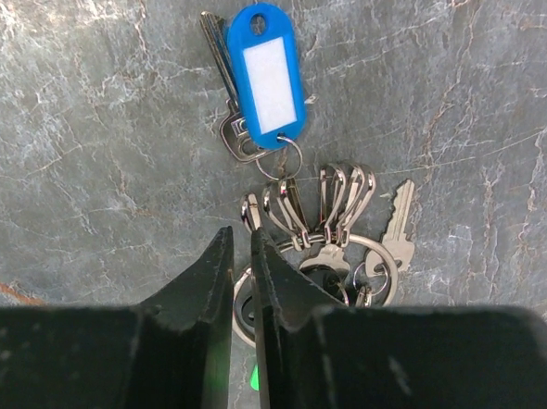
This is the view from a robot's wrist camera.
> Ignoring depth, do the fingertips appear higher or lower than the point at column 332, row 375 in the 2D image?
higher
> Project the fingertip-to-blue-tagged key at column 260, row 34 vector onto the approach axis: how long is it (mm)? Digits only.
33
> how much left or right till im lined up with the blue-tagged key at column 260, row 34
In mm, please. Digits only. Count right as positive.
6
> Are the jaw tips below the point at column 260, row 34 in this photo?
yes
